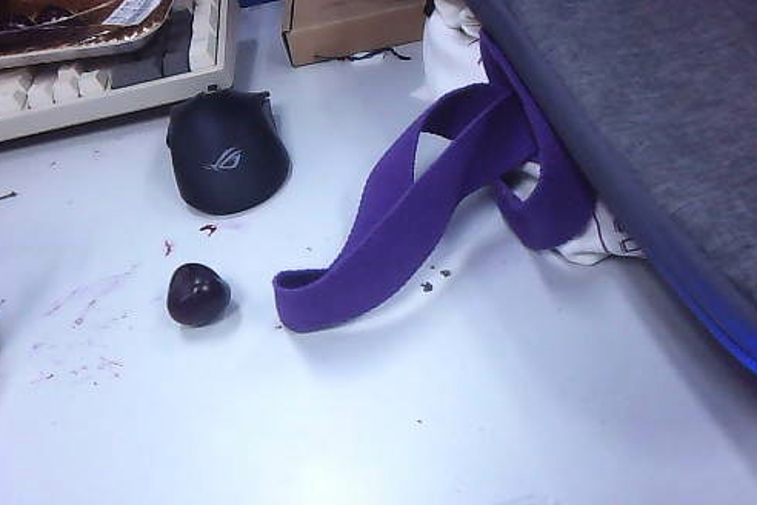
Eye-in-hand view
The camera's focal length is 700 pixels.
The purple strap — depth? -> It's about 29.5cm away.
What does the cherry measure across? -> That'd be about 2.9cm.
At what distance from the camera does the cherry appear? -> Roughly 31.2cm.
need width of the black mouse -> The black mouse: about 6.5cm.
